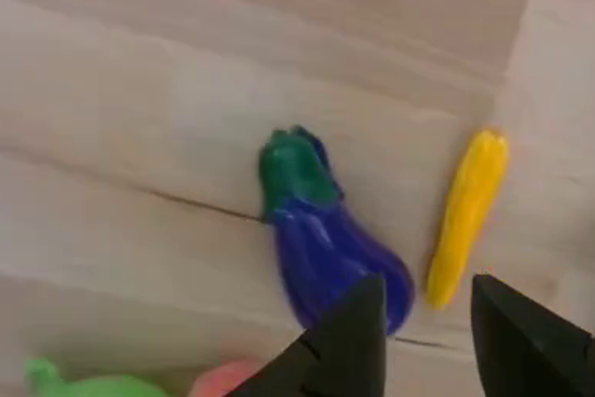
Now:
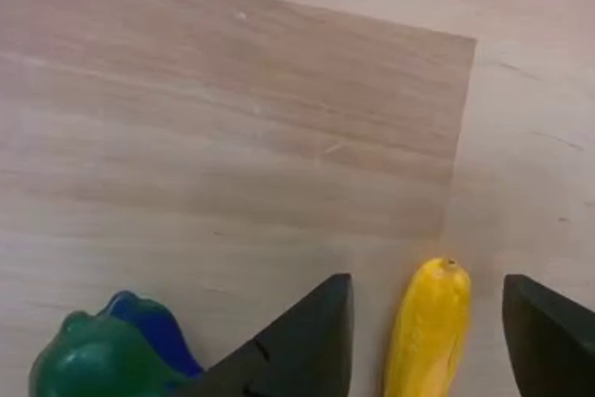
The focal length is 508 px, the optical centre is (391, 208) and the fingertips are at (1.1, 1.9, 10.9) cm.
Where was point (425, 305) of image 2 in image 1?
[479, 155]
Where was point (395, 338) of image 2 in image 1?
[457, 178]
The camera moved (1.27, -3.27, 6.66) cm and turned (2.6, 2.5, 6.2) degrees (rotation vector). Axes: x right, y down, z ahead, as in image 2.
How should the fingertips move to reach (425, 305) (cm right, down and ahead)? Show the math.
Same point in image 1: (479, 155)
Lens distortion: small
Corrected for the turn = (479, 155) rotated by (-2.6, -2.5, -6.2) degrees = (451, 171)
Shift in y = 171 - 305 = -134 px
Pixels from centre = 171 - 208 = -37 px
Depth = (focal length * move down - pixels from centre * move ahead) / shift = (508 * (-3.27) - (-37) * 6.66) / (-134) = (-1661.16 - (-246.42)) / (-134) = -1414.74 / (-134) = 10.6 cm
Right of the camera = (x - centre x) * depth / focal length = (425 - 391) * 10.6 / 508 = 0.7 cm
Down from the camera = (y - centre y) * depth / focal length = (305 - 208) * 10.6 / 508 = 2.0 cm
Offset = (right, down, depth) - fingertips = (0.7, 2.0, 10.6) - (1.1, 1.9, 10.9) = (-0.4, 0.1, -0.3) cm
Between the fingers? yes
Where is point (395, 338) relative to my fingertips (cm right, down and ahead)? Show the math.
Same point in image 1: (457, 178)
Lens distortion: small
Corrected for the turn = (457, 178) rotated by (-2.6, -2.5, -6.2) degrees = (432, 195)
Shift in y = 195 - 338 = -143 px
Pixels from centre = 195 - 208 = -13 px
Depth = (focal length * move down - pixels from centre * move ahead) / shift = (508 * (-3.27) - (-13) * 6.66) / (-143) = (-1661.16 - (-86.58)) / (-143) = -1574.58 / (-143) = 11.0 cm
Right of the camera = (x - centre x) * depth / focal length = (395 - 391) * 11.0 / 508 = 0.1 cm
Down from the camera = (y - centre y) * depth / focal length = (338 - 208) * 11.0 / 508 = 2.8 cm
Offset = (right, down, depth) - fingertips = (0.1, 2.8, 11.0) - (1.1, 1.9, 10.9) = (-1.0, 0.9, 0.1) cm
Between the fingers? yes
